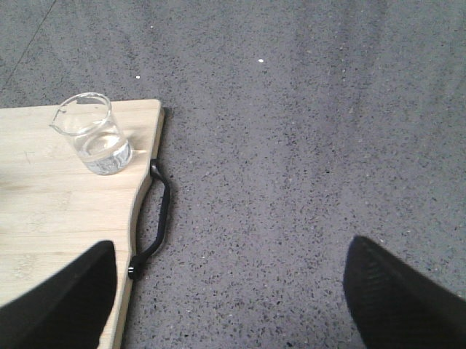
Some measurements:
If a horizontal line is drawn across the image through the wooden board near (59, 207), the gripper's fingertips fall below it.
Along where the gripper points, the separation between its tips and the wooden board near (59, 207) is 186 mm.
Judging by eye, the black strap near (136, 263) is 279 mm from the camera.
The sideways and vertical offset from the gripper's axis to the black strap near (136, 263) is 76 mm left and 97 mm down.
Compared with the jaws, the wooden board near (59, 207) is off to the left.
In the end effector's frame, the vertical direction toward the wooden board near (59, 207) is down.
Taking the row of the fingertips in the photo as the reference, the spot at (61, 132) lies above it.
